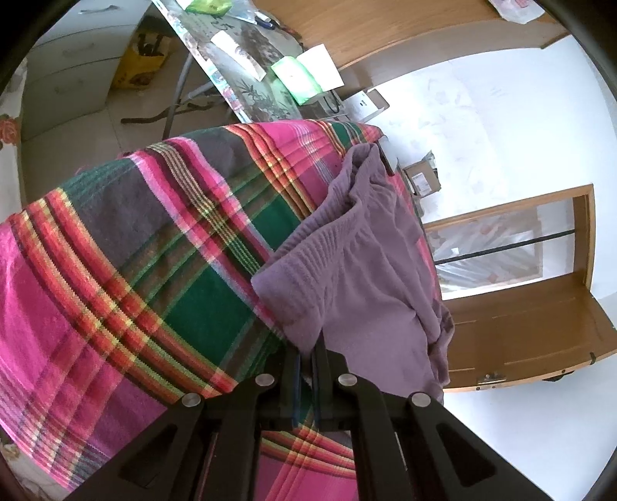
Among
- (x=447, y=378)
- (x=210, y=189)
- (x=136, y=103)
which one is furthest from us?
(x=136, y=103)

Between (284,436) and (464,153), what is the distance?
1563 millimetres

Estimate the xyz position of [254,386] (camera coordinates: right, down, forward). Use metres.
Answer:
(-0.018, 0.041, 0.076)

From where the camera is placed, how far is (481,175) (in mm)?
1065

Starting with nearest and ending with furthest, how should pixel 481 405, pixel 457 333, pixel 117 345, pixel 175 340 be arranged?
1. pixel 117 345
2. pixel 175 340
3. pixel 481 405
4. pixel 457 333

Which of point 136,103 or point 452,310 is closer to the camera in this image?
point 136,103

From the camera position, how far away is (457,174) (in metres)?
1.147

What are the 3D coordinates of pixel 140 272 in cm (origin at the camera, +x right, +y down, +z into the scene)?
(-7.0, 0.1, 8.4)

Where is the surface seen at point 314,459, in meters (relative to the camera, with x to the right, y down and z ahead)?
(0.006, 0.143, 0.138)

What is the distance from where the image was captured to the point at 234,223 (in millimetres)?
128

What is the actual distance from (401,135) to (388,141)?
3.099ft

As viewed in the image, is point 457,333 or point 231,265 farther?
point 457,333

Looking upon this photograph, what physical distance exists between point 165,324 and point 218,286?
34mm

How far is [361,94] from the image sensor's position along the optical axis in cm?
104.0

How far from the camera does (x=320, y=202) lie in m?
0.200

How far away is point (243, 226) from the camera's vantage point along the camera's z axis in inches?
5.22

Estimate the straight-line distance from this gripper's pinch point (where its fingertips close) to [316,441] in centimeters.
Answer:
9.4

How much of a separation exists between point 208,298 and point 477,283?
7.309 ft

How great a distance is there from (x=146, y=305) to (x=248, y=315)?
0.187 ft

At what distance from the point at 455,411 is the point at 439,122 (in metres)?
1.804

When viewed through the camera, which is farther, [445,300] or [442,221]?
[445,300]

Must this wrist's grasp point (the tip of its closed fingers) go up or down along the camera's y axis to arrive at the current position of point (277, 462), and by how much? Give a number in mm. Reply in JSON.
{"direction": "down", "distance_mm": 88}

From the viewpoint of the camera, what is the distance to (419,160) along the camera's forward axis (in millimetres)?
1218

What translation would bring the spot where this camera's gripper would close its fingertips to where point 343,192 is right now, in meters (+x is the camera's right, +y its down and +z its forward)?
(0.033, -0.103, 0.066)

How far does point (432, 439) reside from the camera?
0.047 metres

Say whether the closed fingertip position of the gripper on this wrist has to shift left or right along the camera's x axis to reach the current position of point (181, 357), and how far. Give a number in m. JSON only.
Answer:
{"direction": "left", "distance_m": 0.056}

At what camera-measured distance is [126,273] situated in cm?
7.8
